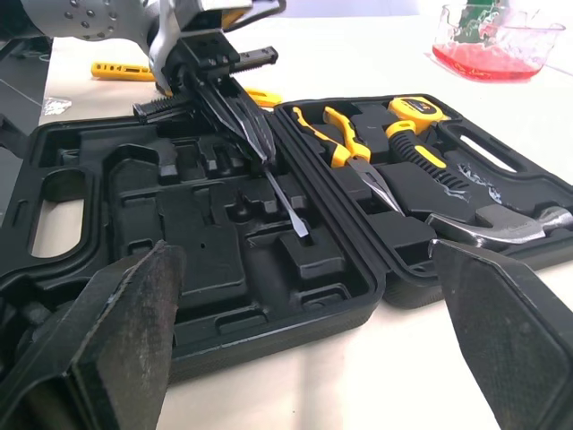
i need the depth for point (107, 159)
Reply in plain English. 261 millimeters.
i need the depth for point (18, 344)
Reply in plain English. 160 millimeters.
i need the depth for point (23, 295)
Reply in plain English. 170 millimeters.
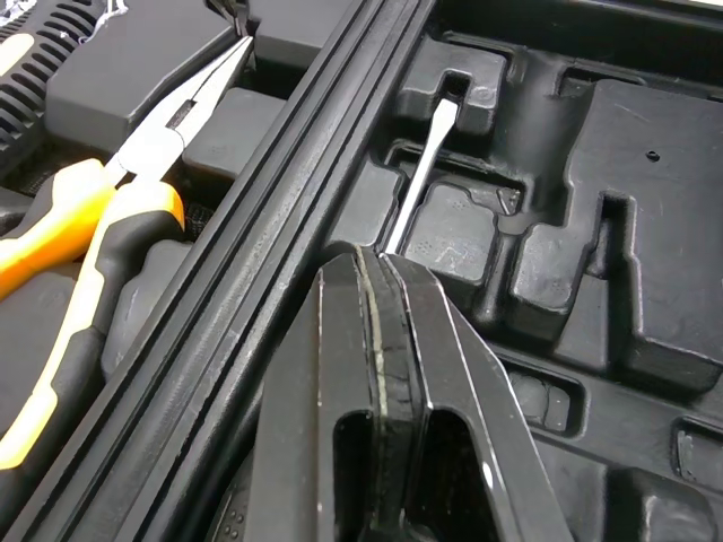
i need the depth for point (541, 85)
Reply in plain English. 141 millimeters.
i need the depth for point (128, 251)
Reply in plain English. 100 millimeters.
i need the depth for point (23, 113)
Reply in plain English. 123 millimeters.
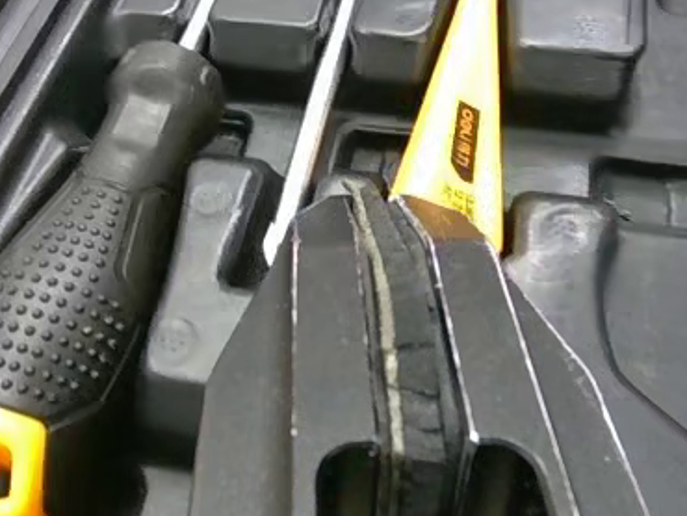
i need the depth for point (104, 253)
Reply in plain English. 103 millimeters.
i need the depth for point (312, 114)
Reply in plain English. 125 millimeters.
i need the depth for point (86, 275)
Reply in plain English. 100 millimeters.
